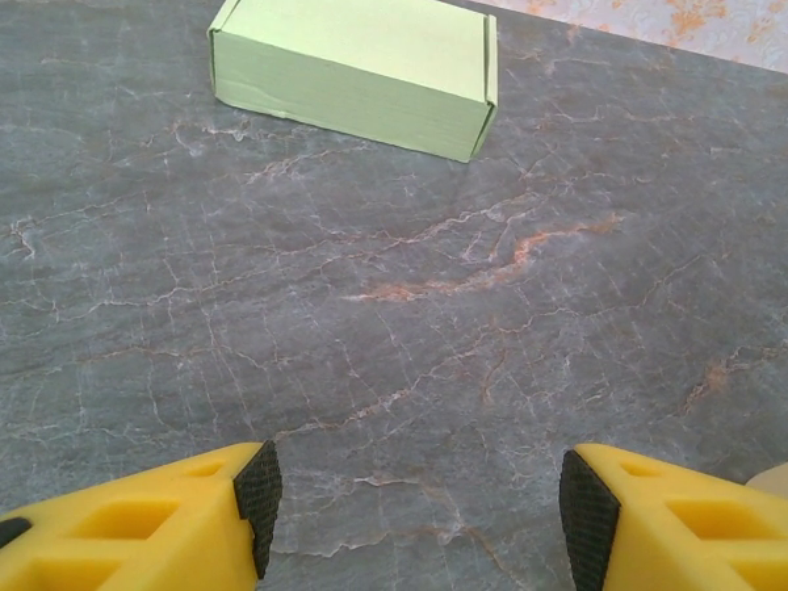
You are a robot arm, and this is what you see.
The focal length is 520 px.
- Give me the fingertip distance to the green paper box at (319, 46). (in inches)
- 9.4 in
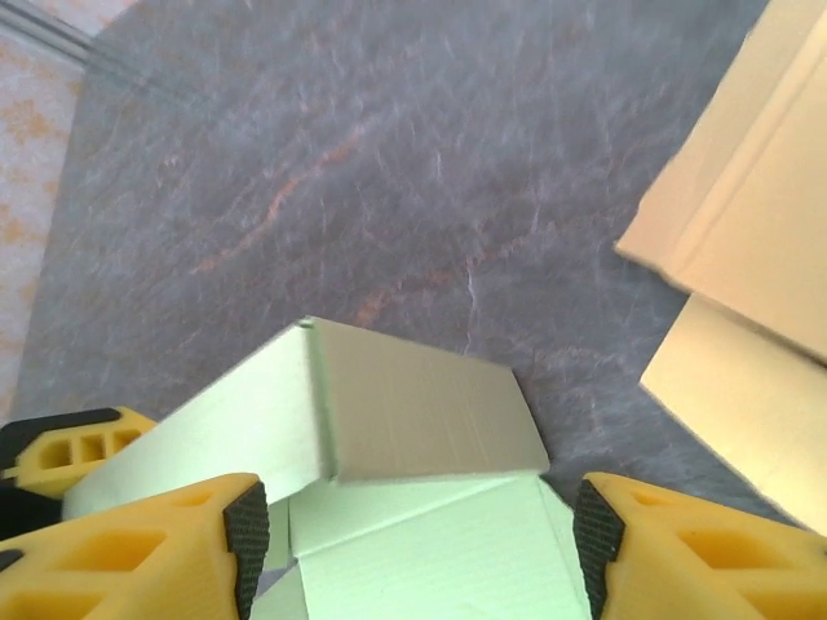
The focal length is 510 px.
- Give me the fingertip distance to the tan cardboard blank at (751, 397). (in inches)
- 3.9 in
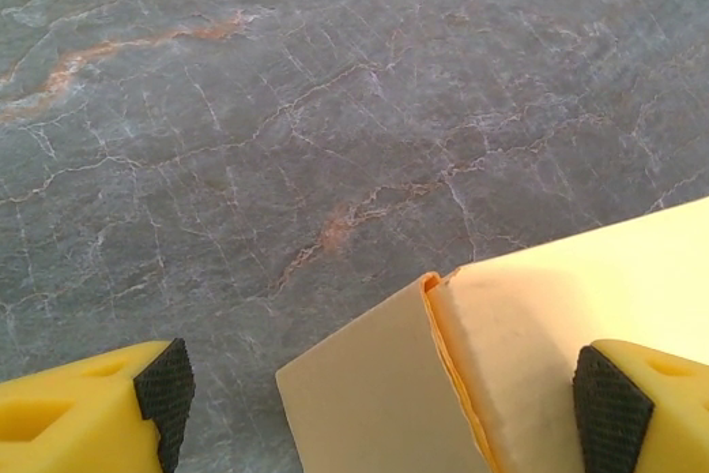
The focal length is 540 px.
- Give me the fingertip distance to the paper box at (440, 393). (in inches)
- 0.4 in
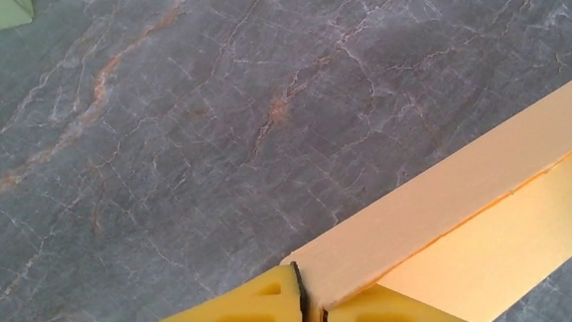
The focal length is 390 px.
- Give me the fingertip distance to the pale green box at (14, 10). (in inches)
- 10.6 in
